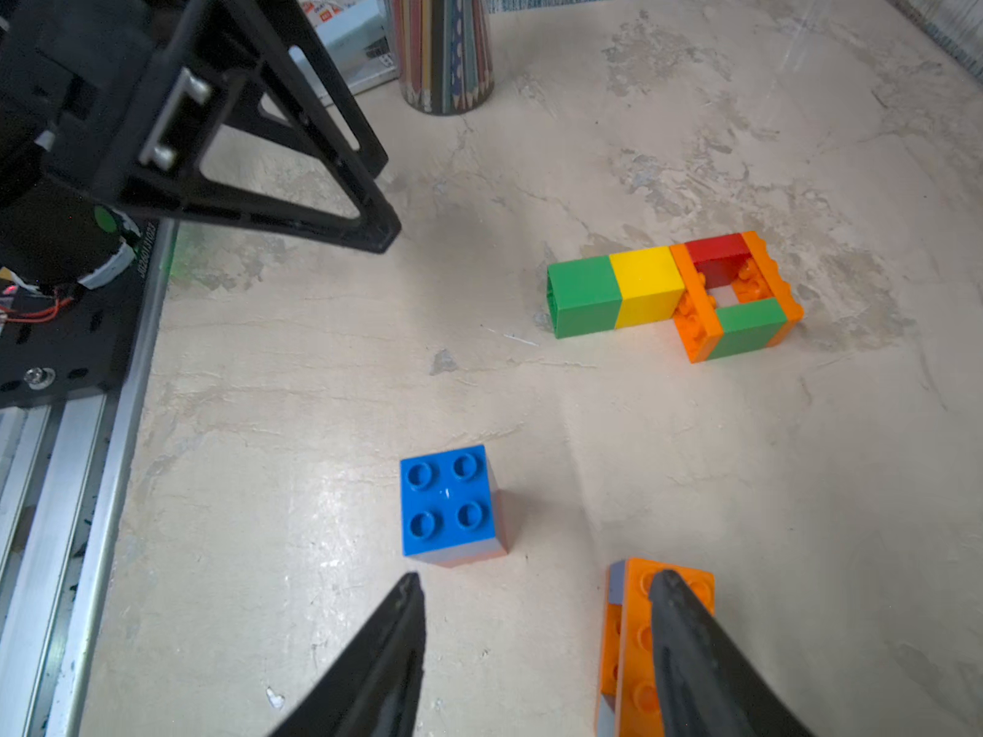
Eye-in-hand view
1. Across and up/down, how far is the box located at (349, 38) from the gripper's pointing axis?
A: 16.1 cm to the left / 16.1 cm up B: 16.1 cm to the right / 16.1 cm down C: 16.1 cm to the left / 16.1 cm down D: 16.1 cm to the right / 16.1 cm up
A: 16.1 cm to the left / 16.1 cm up
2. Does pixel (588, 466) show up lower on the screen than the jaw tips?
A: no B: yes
A: no
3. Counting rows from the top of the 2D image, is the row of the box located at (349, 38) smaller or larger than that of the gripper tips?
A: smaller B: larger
A: smaller
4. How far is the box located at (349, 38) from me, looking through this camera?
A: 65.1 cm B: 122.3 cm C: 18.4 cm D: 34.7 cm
D: 34.7 cm
